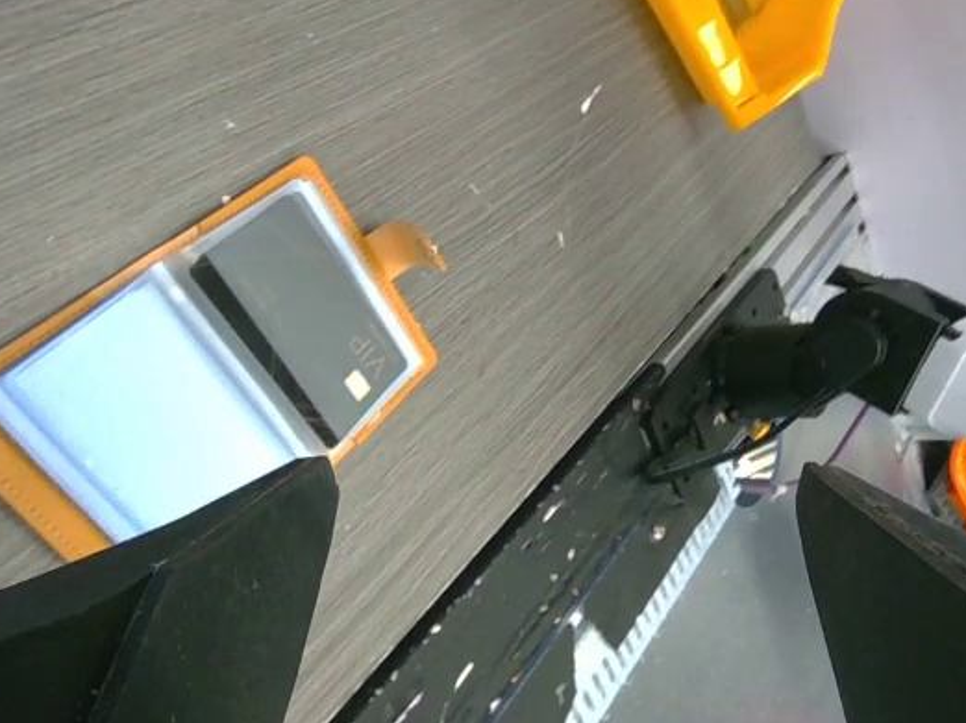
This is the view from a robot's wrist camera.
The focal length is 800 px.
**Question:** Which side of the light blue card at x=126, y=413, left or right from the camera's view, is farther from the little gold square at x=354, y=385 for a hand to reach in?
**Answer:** left

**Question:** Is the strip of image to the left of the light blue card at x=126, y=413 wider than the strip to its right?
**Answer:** no

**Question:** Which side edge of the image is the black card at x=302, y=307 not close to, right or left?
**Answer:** right

